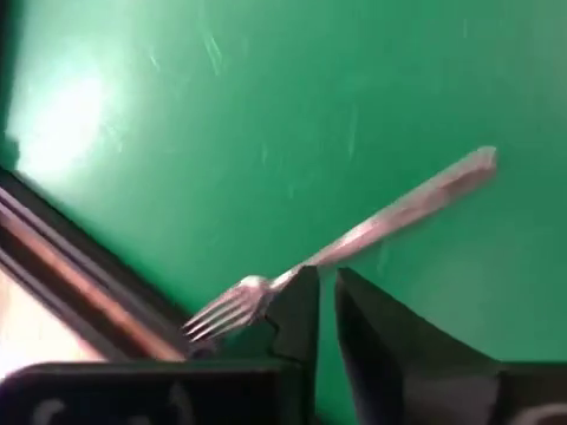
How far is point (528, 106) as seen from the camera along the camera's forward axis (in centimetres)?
18.5

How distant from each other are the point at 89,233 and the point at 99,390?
30.6cm

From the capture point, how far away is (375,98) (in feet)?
0.694

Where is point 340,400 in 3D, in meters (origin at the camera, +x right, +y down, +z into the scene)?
(0.037, 0.122, 0.244)

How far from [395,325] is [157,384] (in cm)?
4.8

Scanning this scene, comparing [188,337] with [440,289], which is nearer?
[440,289]

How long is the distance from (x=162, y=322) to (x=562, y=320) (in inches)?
9.89

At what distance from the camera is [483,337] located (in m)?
0.206

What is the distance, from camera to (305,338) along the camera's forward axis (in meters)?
0.066

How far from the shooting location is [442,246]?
0.208 meters

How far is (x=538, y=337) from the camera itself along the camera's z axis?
0.643ft

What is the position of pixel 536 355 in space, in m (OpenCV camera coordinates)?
(0.134, 0.076, 0.197)

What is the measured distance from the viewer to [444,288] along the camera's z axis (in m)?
0.211

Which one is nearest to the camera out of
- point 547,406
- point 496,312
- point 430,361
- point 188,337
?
point 547,406

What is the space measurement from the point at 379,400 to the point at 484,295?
6.50 inches

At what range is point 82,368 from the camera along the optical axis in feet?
0.115

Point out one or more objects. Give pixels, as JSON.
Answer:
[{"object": "silver fork", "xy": [384, 218]}]
